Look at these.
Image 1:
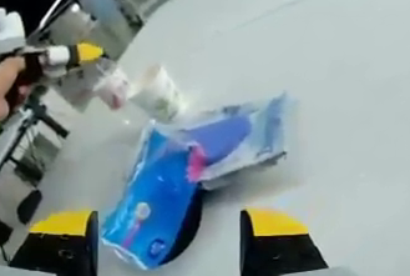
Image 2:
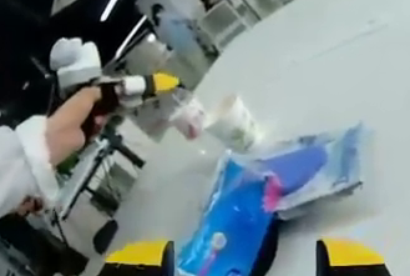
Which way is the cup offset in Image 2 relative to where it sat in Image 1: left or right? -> right
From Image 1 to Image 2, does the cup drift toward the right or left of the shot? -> right
